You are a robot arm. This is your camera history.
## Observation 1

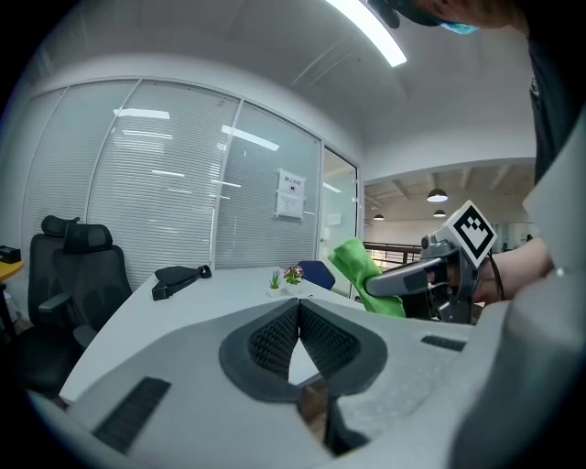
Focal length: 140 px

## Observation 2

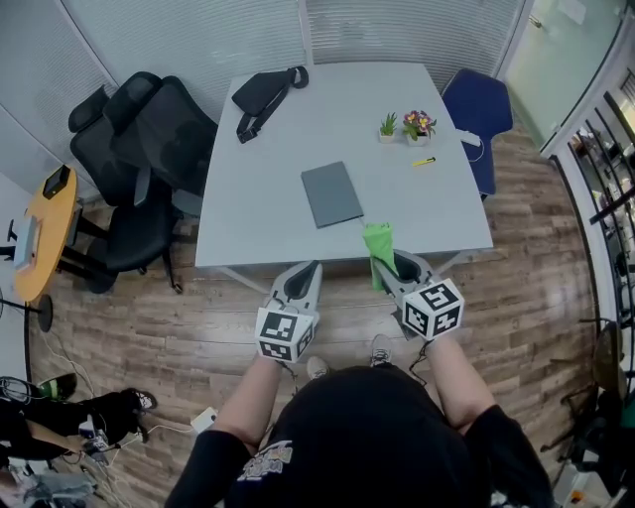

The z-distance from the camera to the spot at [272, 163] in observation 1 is 4.1ft.
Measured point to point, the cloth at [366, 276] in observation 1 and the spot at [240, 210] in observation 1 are 3.6ft apart.
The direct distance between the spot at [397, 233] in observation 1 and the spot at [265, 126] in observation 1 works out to 12.3ft.
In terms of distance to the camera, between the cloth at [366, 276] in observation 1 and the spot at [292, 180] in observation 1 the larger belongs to the spot at [292, 180] in observation 1.
